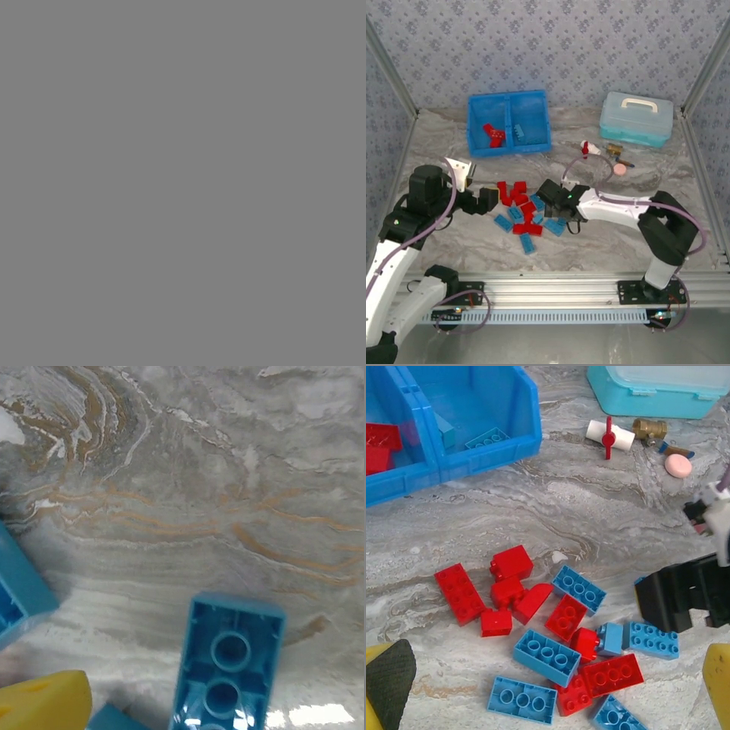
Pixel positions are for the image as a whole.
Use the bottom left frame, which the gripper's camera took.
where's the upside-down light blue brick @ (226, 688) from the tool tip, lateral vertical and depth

That's 0.3 cm left, 1.5 cm down and 1.2 cm forward.

